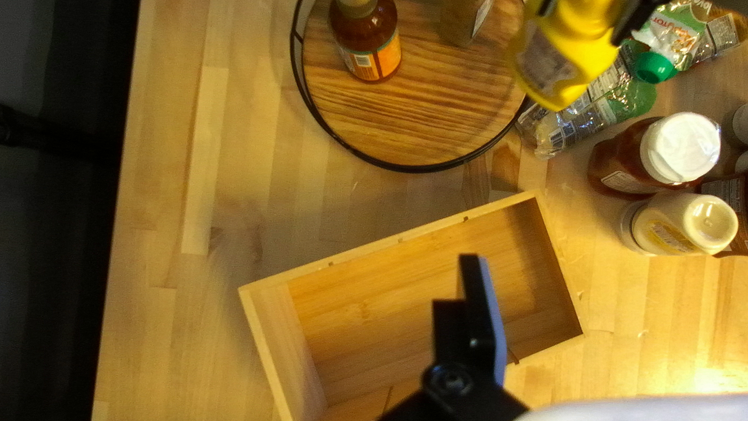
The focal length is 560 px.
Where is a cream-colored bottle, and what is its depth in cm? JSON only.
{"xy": [679, 224], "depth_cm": 44.0}
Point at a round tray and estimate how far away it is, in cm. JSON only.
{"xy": [419, 122], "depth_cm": 55.1}
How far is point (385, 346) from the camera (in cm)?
56.2
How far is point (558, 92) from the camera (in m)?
0.405
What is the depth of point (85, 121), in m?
0.767
